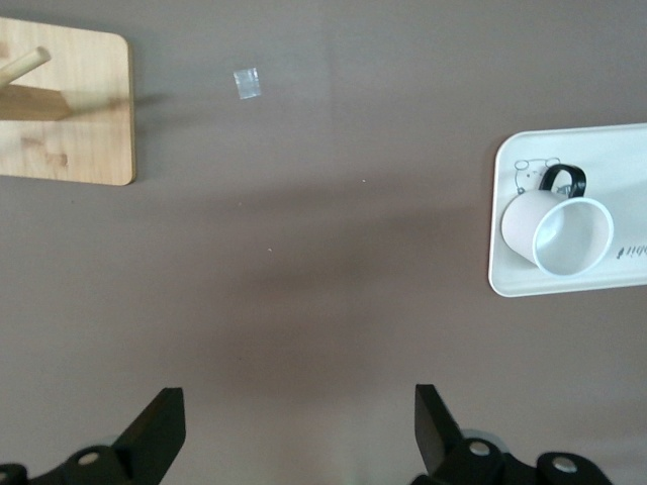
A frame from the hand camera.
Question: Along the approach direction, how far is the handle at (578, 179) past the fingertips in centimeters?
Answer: 27.8

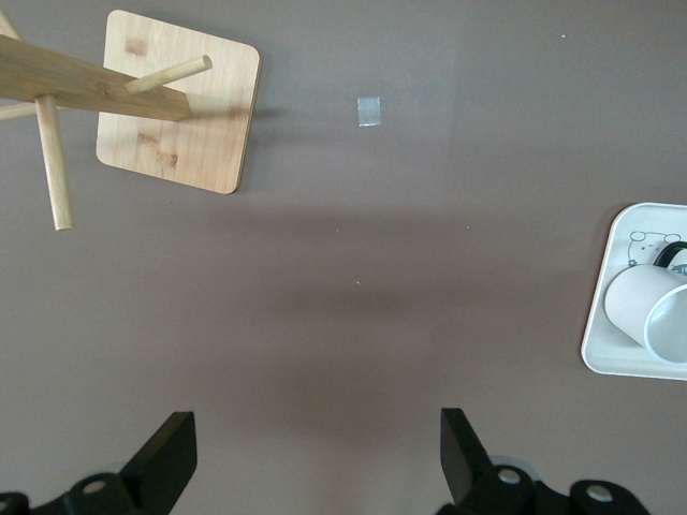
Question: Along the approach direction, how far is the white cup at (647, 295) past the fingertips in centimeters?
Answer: 27.6

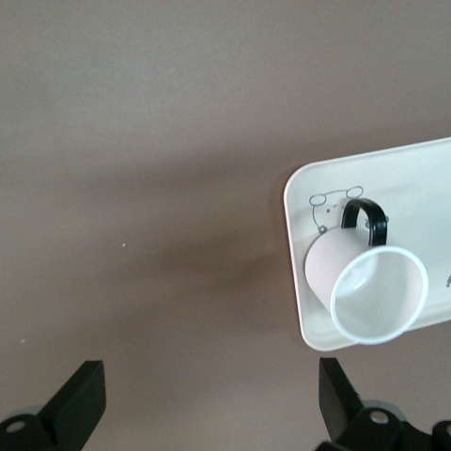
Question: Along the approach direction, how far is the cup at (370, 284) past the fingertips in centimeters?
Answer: 24.8

